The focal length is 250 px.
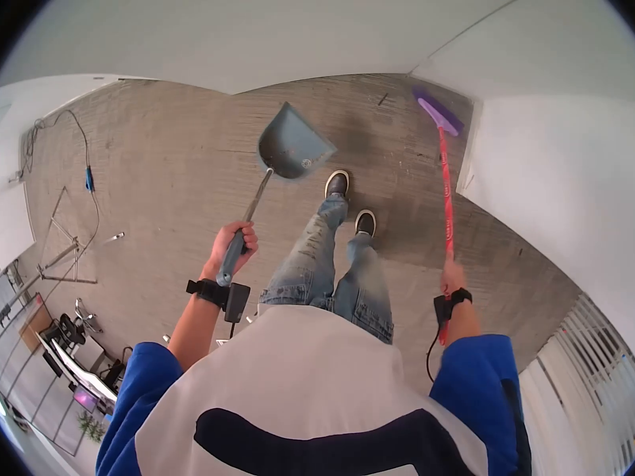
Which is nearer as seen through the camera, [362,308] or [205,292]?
[205,292]

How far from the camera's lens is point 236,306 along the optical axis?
0.391 metres

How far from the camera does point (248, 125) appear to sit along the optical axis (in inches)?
43.91

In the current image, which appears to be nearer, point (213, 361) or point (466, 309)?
point (213, 361)

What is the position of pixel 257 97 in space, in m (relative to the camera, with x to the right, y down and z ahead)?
(-0.304, -0.700, 1.051)

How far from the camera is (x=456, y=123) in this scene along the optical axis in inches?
39.97

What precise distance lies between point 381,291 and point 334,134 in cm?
83.2

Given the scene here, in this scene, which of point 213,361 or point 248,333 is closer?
point 213,361

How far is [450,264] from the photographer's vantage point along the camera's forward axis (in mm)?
546

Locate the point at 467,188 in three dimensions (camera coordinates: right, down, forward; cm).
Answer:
(74.1, -25.4, 103.5)

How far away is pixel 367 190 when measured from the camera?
122.1cm

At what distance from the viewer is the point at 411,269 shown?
139.3cm

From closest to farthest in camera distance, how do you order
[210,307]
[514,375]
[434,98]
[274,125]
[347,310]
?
[514,375], [210,307], [347,310], [274,125], [434,98]

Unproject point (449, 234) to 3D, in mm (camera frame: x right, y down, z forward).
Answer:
(375, -12, 622)

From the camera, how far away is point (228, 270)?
356mm

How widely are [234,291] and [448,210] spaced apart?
622 millimetres

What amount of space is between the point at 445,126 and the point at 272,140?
780 mm

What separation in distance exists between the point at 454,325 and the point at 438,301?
0.096 metres

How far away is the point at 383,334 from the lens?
49.8cm

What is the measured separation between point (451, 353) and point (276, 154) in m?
0.892

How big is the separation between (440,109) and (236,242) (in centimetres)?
116.6

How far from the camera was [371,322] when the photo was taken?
0.506m

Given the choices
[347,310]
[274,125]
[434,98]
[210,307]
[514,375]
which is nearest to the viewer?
[514,375]
